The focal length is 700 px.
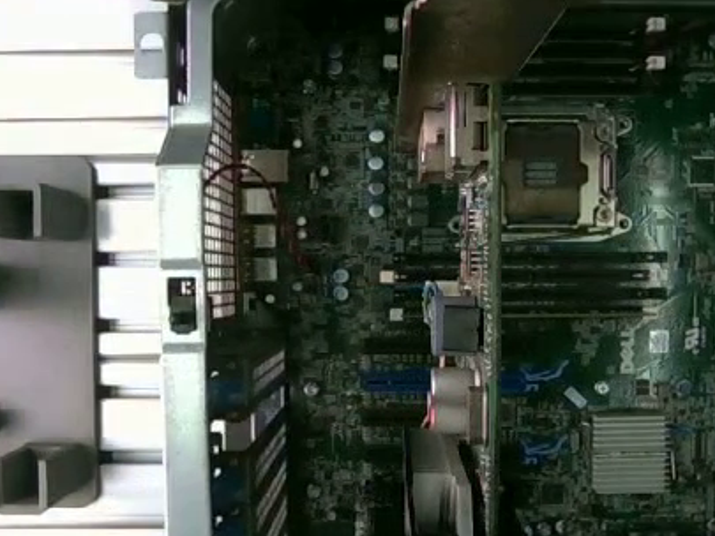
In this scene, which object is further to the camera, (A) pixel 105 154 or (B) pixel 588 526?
(A) pixel 105 154

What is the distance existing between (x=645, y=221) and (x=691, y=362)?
0.278ft

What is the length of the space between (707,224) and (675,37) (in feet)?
0.342

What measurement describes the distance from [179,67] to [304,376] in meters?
0.190

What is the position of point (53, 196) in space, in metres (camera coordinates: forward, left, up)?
(0.395, 0.167, 0.039)

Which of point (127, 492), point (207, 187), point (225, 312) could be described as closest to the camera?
point (207, 187)

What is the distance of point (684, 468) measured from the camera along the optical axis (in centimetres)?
38.1

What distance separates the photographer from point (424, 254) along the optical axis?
0.388 meters

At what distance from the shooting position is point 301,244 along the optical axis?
1.292ft

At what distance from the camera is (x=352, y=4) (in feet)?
1.266

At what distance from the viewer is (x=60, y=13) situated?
426 millimetres

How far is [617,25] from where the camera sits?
0.383 metres

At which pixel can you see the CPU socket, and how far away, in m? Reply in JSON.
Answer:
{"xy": [553, 171], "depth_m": 0.385}

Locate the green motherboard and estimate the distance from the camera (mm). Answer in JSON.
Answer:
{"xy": [666, 316], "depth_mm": 382}

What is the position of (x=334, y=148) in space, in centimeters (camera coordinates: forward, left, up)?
(39.6, 1.2, 6.6)

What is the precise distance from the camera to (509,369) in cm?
38.7

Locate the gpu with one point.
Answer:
(466, 316)

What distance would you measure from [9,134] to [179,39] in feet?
0.697

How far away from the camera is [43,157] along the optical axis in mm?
424
